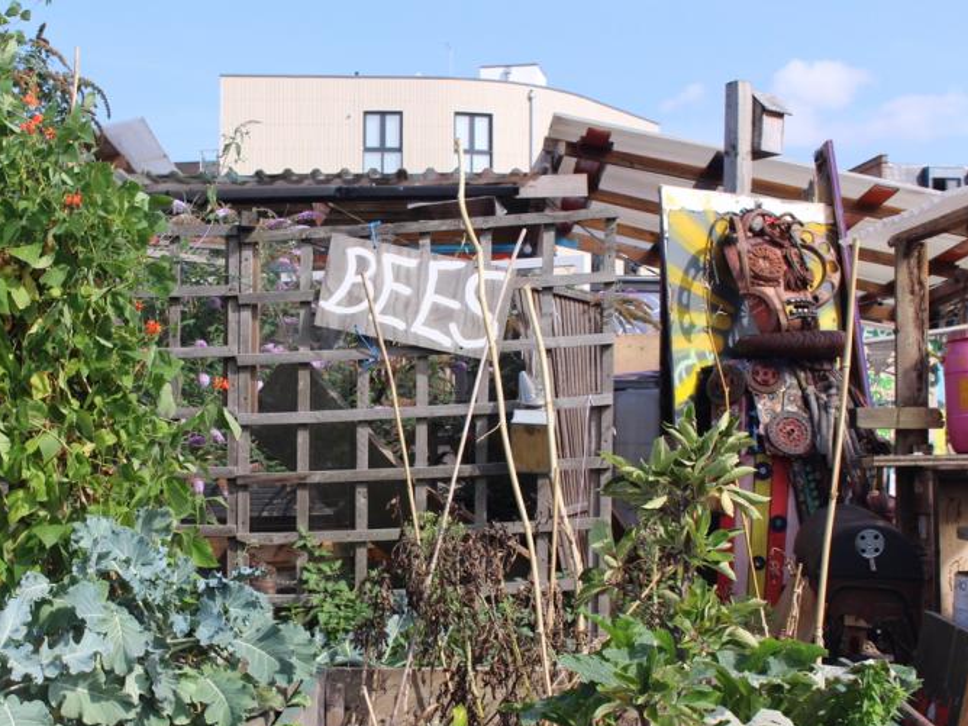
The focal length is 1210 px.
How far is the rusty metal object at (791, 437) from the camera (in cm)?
554.7
